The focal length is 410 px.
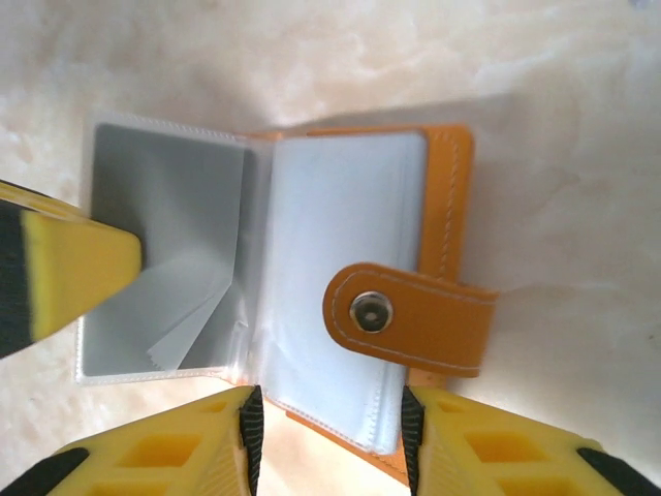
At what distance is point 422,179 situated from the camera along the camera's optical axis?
10.6cm

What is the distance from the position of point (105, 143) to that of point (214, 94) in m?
0.063

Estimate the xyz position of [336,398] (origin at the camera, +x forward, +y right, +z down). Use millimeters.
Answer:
(127, 2, 46)

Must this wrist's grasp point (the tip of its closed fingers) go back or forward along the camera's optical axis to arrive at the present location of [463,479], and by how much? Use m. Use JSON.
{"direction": "back", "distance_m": 0.037}

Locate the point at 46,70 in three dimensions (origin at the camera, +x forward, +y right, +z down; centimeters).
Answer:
(25.3, -17.9, -11.4)

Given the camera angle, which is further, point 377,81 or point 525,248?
point 377,81

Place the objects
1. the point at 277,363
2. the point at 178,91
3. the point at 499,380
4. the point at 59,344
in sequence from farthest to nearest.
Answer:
the point at 59,344, the point at 178,91, the point at 277,363, the point at 499,380

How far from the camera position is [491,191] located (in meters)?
0.119

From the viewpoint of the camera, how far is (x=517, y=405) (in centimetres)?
11.6

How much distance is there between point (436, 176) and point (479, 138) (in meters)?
0.026

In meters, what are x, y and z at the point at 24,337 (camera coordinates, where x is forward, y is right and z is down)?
(0.103, -0.079, 0.022)

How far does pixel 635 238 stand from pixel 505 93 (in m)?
0.052

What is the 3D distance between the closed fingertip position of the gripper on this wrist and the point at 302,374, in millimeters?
45

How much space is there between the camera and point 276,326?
5.75 inches

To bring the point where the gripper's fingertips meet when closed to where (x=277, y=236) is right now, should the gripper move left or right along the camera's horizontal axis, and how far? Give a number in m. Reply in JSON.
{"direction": "left", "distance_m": 0.020}

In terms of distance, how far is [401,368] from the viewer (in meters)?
0.116

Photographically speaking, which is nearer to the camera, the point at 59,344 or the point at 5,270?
the point at 5,270

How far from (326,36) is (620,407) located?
5.80 inches

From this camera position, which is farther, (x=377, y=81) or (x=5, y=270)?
(x=377, y=81)

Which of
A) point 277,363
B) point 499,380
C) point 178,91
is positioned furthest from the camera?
point 178,91

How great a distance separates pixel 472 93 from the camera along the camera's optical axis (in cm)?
12.1

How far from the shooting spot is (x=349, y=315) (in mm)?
101

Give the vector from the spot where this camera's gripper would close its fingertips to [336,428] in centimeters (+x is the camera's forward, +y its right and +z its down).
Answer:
(3.4, 0.1, 2.0)

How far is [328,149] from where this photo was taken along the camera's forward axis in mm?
126

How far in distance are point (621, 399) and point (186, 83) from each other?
201 mm

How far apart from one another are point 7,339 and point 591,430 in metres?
0.152

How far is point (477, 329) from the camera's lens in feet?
0.326
